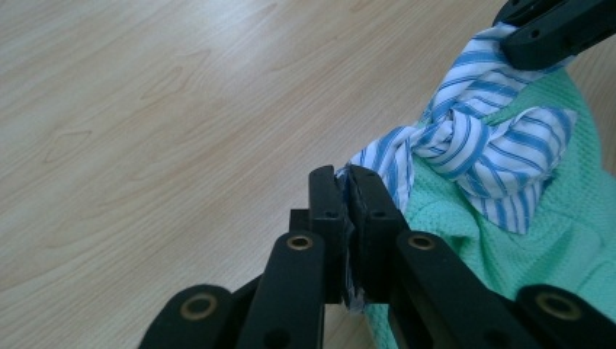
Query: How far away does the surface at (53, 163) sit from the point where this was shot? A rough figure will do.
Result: 19 cm.
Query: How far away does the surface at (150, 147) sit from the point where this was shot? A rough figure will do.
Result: 20 cm.
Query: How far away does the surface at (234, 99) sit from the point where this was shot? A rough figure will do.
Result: 21 cm.
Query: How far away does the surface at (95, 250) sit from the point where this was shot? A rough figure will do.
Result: 17 cm.
